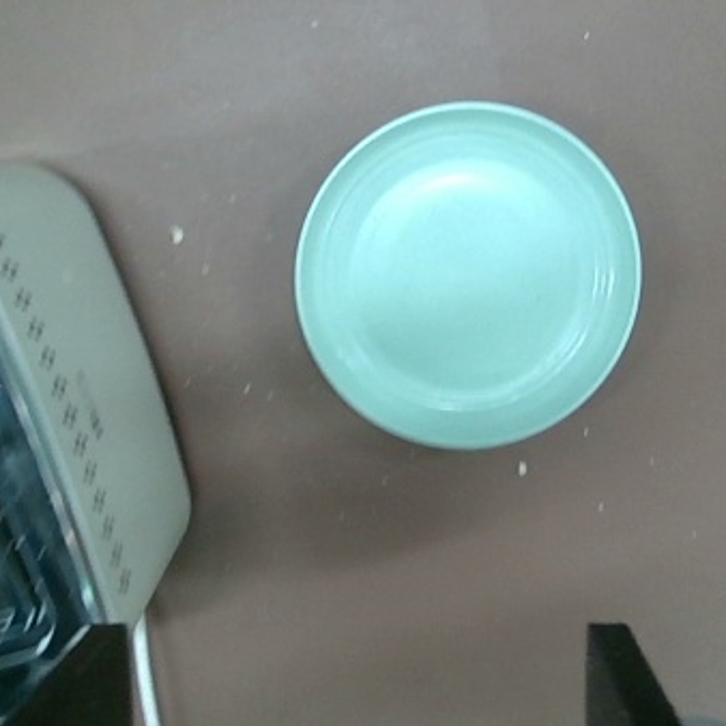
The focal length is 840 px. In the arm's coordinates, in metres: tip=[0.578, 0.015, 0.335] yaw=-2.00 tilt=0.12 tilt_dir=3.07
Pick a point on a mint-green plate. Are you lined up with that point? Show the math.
Mint-green plate: pixel (471, 248)
Going straight down, the gripper lands at: (371, 323)
Gap right in the image ≈ 0.060 m
Gap up in the image ≈ 0.042 m
Image right, in the arm's axes = (cos(yaw), sin(yaw)) = (cos(-2.00), sin(-2.00)) = (-0.416, -0.909)
Image up, in the arm's axes = (-sin(yaw), cos(yaw)) = (0.909, -0.416)
Move = gap right · image right + gap up · image up = 0.060 · (-0.416, -0.909) + 0.042 · (0.909, -0.416) = (0.013, -0.072) m
New position = tip + move = (0.578, 0.015) + (0.013, -0.072) = (0.591, -0.057) m
Length of the move = √(0.013² + (-0.072)²) = 0.073 m
Lined up (within 0.02 m)? 0.073 ≥ 0.02, so no
